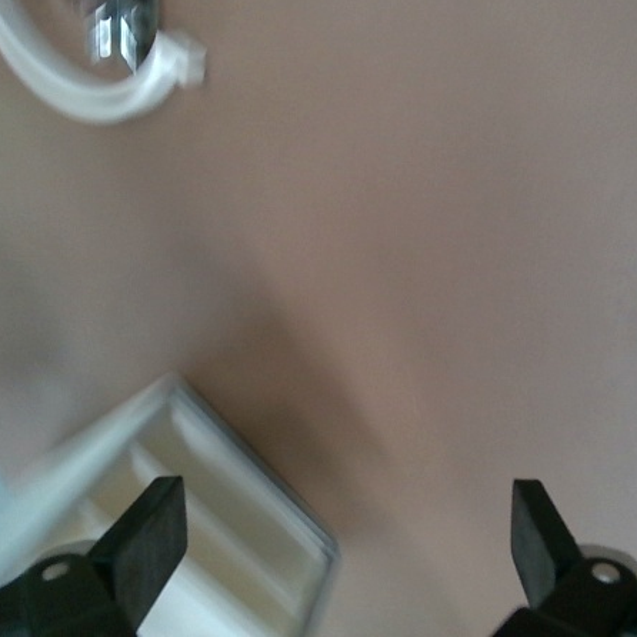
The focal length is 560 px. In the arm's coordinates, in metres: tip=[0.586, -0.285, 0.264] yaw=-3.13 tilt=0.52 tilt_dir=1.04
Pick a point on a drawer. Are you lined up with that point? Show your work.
Drawer: at (207, 509)
Spot straight below the gripper: (475, 202)
Error right in the image ≈ -0.237 m
Error up in the image ≈ -0.319 m
Image right, in the arm's axes = (cos(yaw), sin(yaw)) = (cos(-3.13), sin(-3.13)) = (-1.000, -0.012)
Image up, in the arm's axes = (-sin(yaw), cos(yaw)) = (0.012, -1.000)
Move = error right * image right + error up * image up = -0.237 * (-1.000, -0.012) + (-0.319) * (0.012, -1.000) = (0.233, 0.322) m
New position = tip + move = (0.586, -0.285) + (0.233, 0.322) = (0.819, 0.037) m
Length of the move = sqrt(0.233^2 + 0.322^2) = 0.397 m
Lined up (within 0.02 m)? 0.397 >= 0.02, so no
